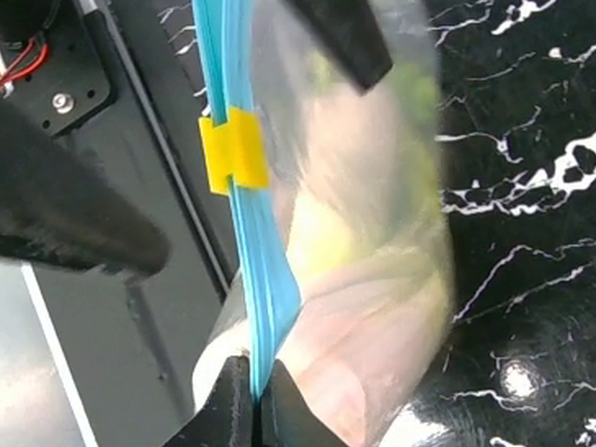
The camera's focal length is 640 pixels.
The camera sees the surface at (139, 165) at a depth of 17.0 inches.
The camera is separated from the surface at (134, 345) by 16.1 inches.
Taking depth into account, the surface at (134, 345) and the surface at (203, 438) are 13.2 inches apart.
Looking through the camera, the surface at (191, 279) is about 16.0 inches away.
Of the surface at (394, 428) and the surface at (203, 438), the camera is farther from the surface at (394, 428).
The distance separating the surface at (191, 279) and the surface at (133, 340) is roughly 2.2 inches.
